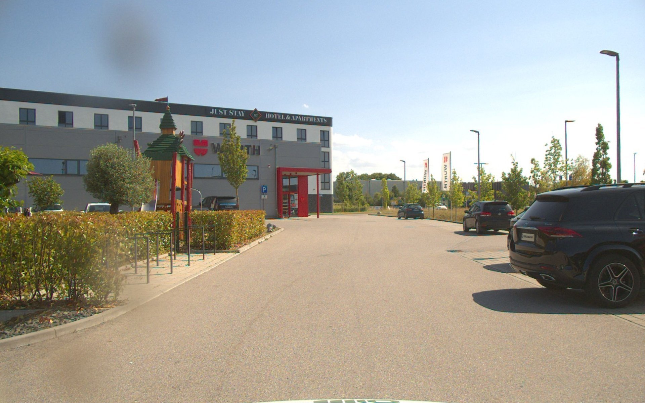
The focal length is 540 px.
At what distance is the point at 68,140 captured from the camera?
40.1m

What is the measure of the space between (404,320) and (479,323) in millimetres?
921

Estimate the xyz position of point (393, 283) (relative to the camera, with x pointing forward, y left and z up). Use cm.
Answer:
(1012, -123, -151)

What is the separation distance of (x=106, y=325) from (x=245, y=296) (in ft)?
8.22

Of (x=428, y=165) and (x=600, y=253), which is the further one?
(x=428, y=165)

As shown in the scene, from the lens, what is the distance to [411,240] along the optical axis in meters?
21.2

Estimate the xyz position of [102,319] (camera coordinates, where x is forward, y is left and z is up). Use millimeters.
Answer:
(6472, 2689, -1376)

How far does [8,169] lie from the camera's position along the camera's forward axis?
8.61 metres

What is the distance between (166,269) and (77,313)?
16.8 feet

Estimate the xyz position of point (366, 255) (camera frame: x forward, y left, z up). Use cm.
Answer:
(1543, -110, -155)

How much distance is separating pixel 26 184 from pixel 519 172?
36.9m

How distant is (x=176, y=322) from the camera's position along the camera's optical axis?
659 centimetres

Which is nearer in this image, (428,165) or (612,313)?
(612,313)

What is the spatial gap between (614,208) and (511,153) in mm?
33760

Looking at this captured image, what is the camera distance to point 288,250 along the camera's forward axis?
17.0m

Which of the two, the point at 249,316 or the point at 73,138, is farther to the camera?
the point at 73,138

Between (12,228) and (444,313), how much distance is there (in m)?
5.93

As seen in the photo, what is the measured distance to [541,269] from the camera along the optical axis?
8312 mm

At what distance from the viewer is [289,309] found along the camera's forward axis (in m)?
7.55

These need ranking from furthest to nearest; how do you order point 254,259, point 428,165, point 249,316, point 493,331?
point 428,165 > point 254,259 > point 249,316 > point 493,331

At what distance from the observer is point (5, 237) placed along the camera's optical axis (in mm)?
7160

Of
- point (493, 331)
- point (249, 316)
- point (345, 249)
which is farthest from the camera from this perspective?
point (345, 249)

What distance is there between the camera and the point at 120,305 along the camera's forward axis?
23.8ft
